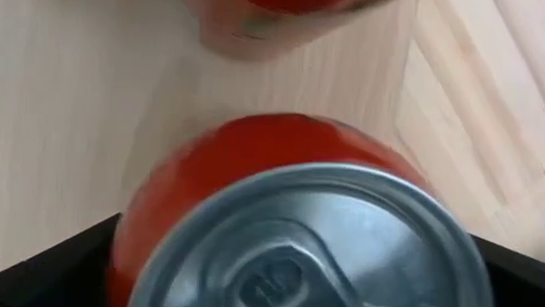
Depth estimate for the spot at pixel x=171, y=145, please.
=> approx. 6.5in
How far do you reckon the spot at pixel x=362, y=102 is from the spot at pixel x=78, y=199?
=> approx. 5.2in
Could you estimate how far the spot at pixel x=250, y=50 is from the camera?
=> approx. 6.6in
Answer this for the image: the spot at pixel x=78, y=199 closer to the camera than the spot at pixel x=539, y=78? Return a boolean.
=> true
